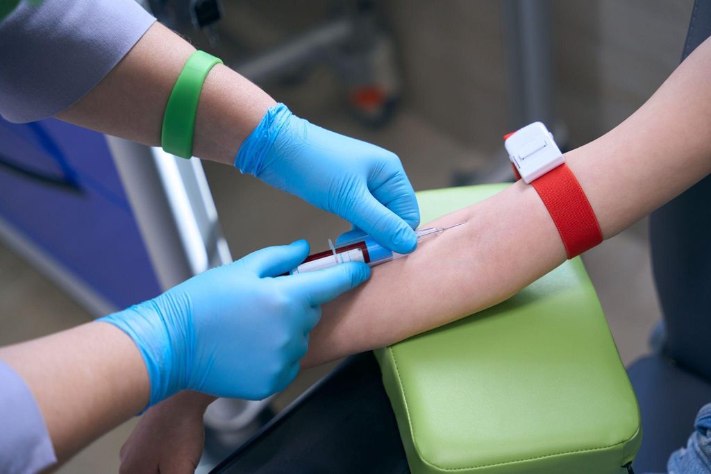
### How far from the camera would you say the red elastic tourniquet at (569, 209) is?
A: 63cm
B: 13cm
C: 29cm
A

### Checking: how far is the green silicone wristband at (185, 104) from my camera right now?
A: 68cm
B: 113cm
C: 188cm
A

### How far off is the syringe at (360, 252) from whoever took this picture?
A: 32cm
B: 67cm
B

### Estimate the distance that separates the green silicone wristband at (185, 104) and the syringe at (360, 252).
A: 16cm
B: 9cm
A

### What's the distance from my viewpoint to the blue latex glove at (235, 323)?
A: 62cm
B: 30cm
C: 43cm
A

